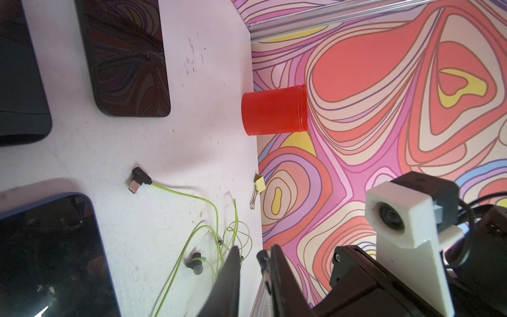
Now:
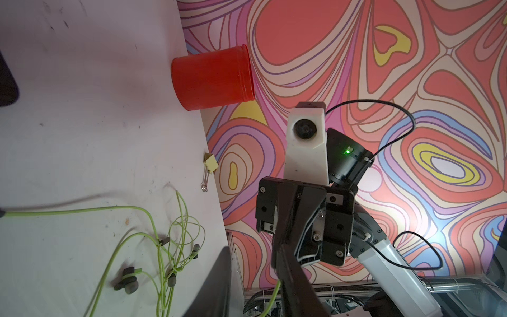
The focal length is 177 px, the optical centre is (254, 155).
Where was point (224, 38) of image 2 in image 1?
[284, 79]
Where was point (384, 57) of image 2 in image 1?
[452, 99]
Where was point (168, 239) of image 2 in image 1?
[222, 242]
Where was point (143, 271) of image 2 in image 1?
[206, 261]
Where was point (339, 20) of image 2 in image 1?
[398, 64]
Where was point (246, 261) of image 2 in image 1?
hidden
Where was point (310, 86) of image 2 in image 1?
[363, 123]
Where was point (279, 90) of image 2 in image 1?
[331, 124]
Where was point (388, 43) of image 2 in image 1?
[457, 86]
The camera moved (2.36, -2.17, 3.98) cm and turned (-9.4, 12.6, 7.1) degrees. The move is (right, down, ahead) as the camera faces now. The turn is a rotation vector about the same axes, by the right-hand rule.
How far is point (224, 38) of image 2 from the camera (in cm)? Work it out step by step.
Match in image 1: (284, 79)
Lens distortion: small, but non-square pixels can throw off triangulation
Estimated depth ≈ 48.4 cm
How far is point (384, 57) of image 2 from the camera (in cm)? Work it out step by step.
Match in image 1: (452, 99)
Lens distortion: small, but non-square pixels can throw off triangulation
Estimated depth ≈ 47.9 cm
